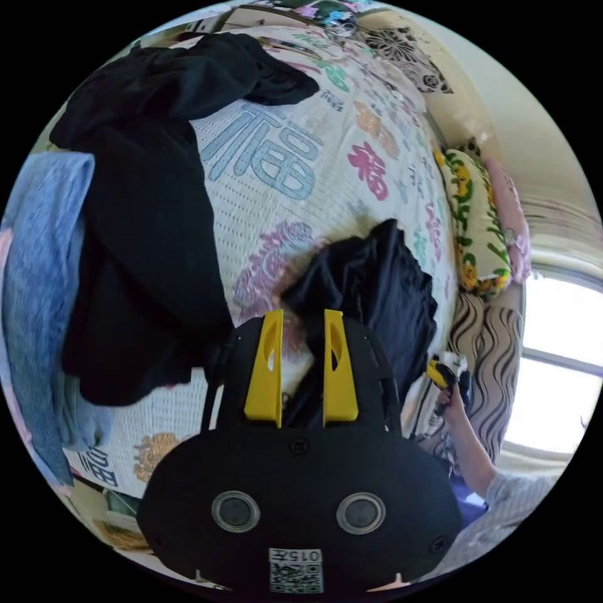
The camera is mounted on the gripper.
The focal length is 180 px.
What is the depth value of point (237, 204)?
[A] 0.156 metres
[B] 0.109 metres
[A] 0.156 metres
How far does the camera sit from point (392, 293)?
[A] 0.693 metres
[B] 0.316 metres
[B] 0.316 metres
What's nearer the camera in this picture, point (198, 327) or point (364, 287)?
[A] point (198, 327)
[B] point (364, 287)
[A] point (198, 327)
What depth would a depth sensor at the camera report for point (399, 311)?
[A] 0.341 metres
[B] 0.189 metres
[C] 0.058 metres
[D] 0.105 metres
[A] 0.341 metres
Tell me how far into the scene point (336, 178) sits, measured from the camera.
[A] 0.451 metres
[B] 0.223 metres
[B] 0.223 metres
